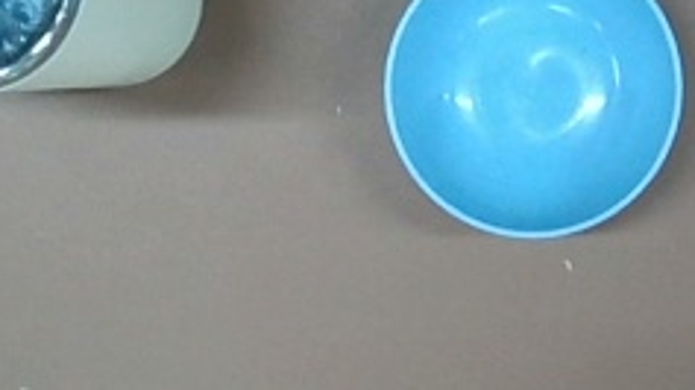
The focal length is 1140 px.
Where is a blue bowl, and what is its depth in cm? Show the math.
Pixel: (532, 68)
Opposite edges: (385, 87), (681, 87)
Size in the image = 681 - 385 = 296 px
True size: about 14.0 cm
Distance from the camera = focal length * true size / size in the image = 1140 * 14.0 / 296 = 53.9 cm
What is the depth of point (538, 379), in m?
0.599
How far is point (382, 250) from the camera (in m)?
0.591
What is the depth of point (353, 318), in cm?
59.7
